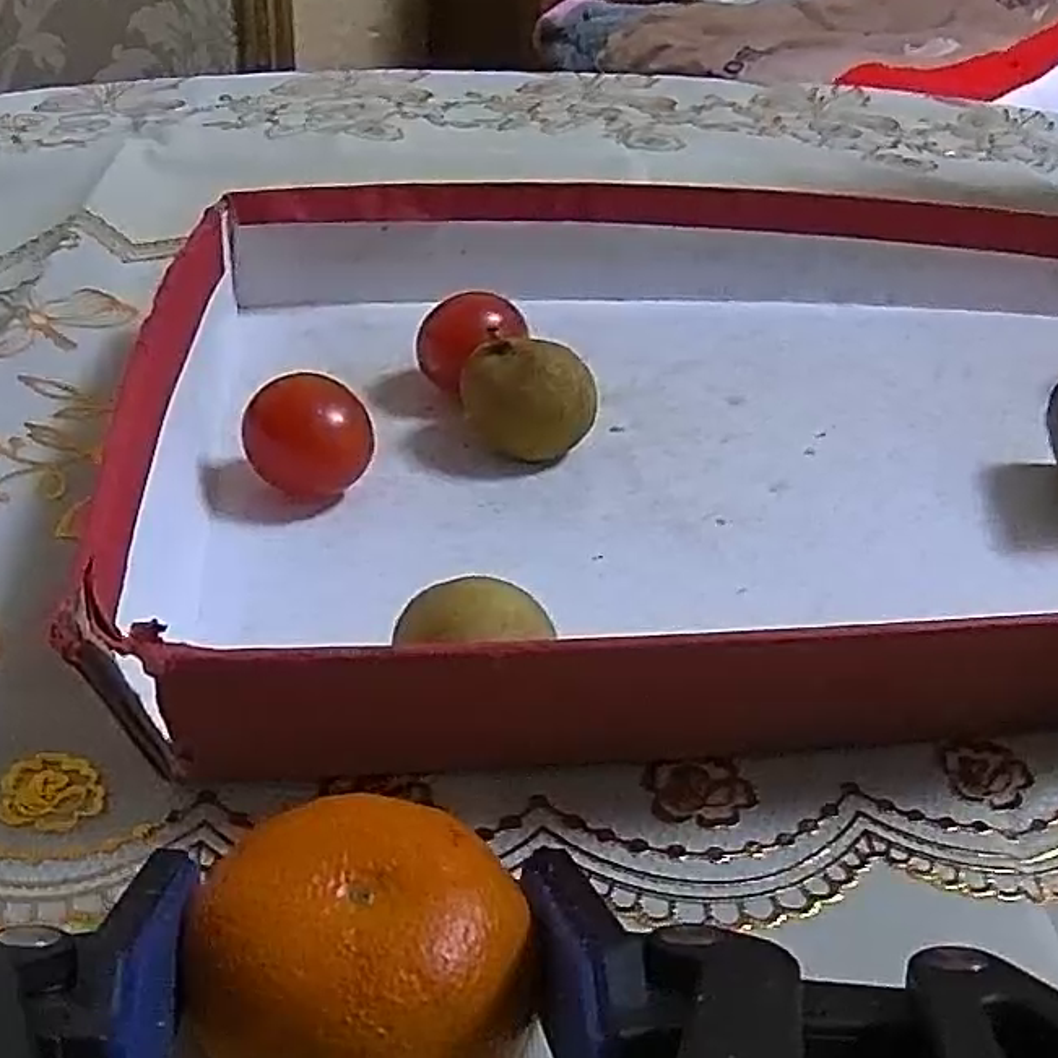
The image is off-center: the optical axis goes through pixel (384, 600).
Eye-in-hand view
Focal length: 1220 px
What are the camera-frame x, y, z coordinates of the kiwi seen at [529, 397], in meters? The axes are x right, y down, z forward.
[0.037, -0.041, 0.261]
